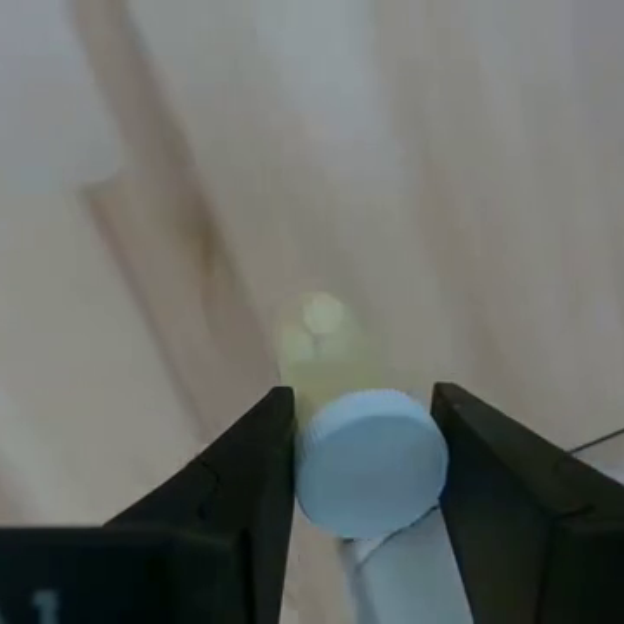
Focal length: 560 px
Q1. From the tips of the fingers, how far is it to the pale-capped bottle near (371, 467)?
A1. 19mm away.

